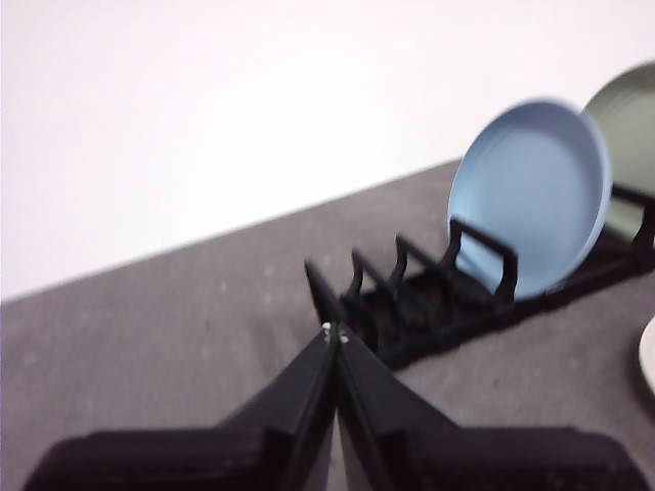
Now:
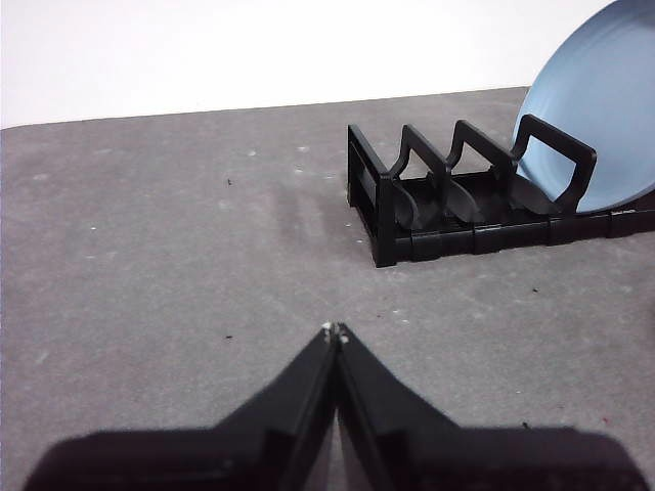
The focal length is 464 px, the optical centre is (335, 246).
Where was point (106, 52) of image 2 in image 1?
[71, 218]
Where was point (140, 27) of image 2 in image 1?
[99, 190]
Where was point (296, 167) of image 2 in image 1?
[265, 293]
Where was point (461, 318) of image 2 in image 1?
hidden
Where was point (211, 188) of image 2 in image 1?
[192, 335]
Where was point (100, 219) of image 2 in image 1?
[95, 394]
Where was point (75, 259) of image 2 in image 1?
hidden
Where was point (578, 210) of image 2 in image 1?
[516, 297]
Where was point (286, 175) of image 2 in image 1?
[258, 304]
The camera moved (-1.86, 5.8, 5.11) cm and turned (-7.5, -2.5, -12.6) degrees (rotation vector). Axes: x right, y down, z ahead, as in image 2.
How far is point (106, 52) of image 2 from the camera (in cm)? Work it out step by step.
In image 1: (71, 218)
Lens distortion: small
Corrected for the turn = (71, 218) rotated by (7.5, 2.5, 12.6) degrees = (110, 103)
Shift in y = 103 - 52 = 51 px
Pixels from centre = 103 - 246 = -143 px
Depth = (focal length * move down - pixels from centre * move ahead) / shift = (464 * 5.8 - (-143) * 5.11) / 51 = (2691.2 - (-730.73)) / 51 = 3421.93 / 51 = 67.1 cm
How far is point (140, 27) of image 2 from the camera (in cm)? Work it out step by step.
In image 1: (99, 190)
Lens distortion: small
Corrected for the turn = (99, 190) rotated by (7.5, 2.5, 12.6) degrees = (141, 80)
Shift in y = 80 - 27 = 53 px
Pixels from centre = 80 - 246 = -166 px
Depth = (focal length * move down - pixels from centre * move ahead) / shift = (464 * 5.8 - (-166) * 5.11) / 53 = (2691.2 - (-848.26)) / 53 = 3539.46 / 53 = 66.8 cm
